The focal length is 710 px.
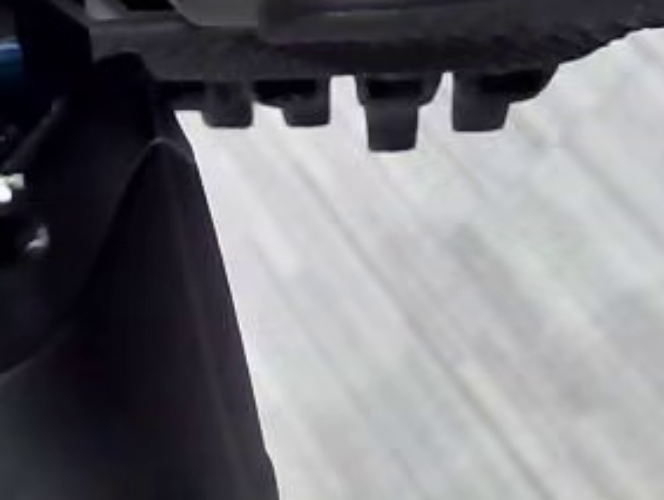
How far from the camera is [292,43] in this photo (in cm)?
7.4

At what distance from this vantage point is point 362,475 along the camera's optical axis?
2.663ft

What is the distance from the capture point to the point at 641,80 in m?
0.592

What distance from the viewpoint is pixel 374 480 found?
80.6 cm

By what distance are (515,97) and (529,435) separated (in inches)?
25.70

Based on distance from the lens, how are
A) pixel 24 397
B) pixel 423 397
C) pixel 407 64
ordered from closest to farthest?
pixel 24 397, pixel 407 64, pixel 423 397

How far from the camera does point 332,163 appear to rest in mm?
744

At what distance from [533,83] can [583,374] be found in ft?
2.015

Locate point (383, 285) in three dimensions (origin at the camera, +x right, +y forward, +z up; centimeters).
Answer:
(5.3, 74.8, -3.6)

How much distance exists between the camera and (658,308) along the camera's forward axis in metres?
0.626

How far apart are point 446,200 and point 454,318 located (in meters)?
0.117

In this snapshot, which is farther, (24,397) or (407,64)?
(407,64)

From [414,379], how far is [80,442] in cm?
71.4

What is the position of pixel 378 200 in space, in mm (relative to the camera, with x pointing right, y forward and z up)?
(47, 728, 50)

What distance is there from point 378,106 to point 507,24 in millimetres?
37

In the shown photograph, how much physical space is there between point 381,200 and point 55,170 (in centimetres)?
67.6

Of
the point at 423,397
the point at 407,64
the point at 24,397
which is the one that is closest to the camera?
the point at 24,397

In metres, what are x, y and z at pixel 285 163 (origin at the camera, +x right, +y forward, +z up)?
(-0.052, 0.772, 0.095)

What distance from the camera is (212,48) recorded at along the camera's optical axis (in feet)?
0.257

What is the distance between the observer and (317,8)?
0.209 feet

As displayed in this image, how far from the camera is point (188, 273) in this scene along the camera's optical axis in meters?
0.072

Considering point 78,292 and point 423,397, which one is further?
point 423,397

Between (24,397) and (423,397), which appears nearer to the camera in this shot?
(24,397)
